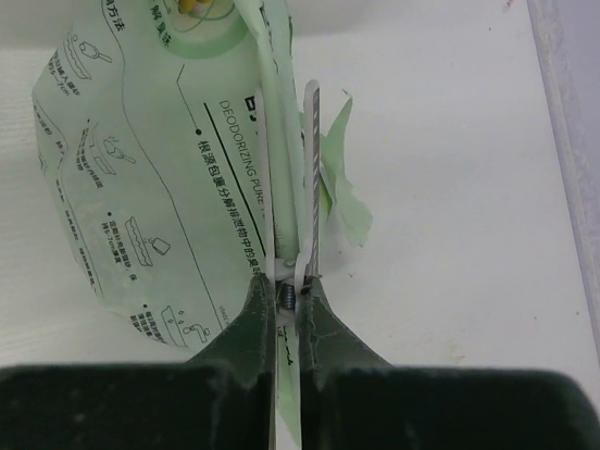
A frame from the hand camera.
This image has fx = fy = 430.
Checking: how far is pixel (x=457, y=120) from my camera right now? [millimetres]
~456 mm.
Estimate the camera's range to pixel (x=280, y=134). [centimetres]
~13.5 cm.
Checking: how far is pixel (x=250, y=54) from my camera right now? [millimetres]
~147 mm.
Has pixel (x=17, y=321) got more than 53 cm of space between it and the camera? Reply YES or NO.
NO.
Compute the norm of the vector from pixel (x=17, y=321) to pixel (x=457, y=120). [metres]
~0.432 m.
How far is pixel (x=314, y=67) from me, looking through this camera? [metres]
~0.381 m.
